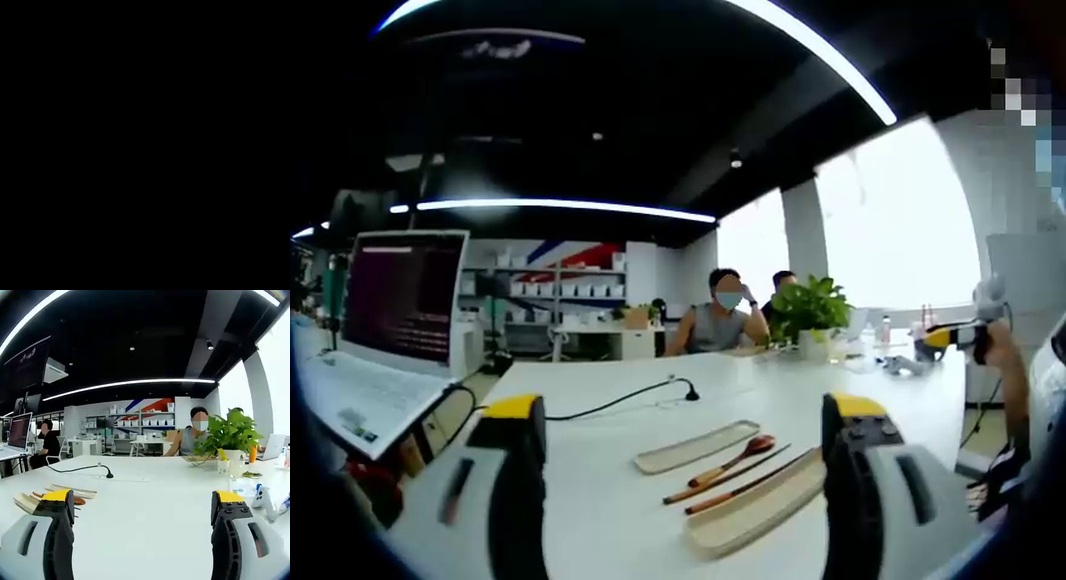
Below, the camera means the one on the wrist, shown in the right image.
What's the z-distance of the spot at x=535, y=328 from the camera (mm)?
4198 millimetres.
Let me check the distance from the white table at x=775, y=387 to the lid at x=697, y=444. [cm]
38 centimetres.
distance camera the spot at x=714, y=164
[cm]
298 centimetres.
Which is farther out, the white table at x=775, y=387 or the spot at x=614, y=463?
The white table at x=775, y=387.
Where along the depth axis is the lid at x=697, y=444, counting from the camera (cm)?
36 centimetres.
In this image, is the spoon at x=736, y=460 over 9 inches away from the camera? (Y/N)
Y.
